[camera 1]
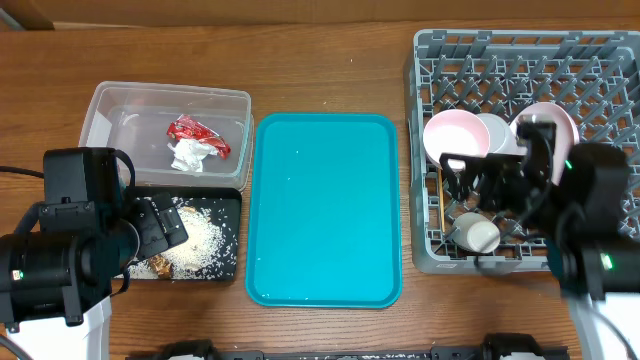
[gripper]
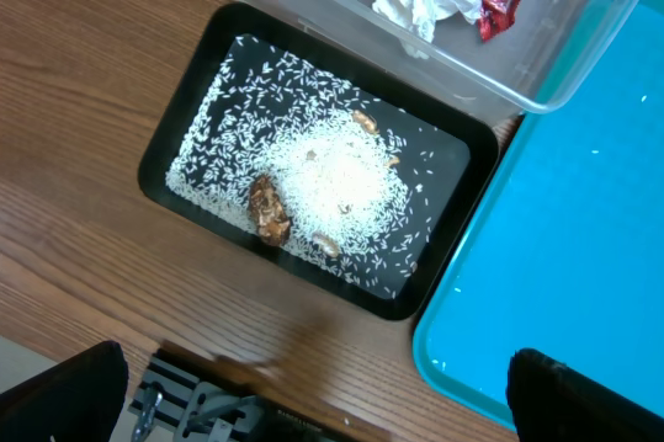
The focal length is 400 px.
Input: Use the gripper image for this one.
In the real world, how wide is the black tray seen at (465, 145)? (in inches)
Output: About 7.7 inches, judging by the image.
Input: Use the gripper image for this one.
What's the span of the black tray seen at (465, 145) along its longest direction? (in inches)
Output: That's around 11.2 inches.
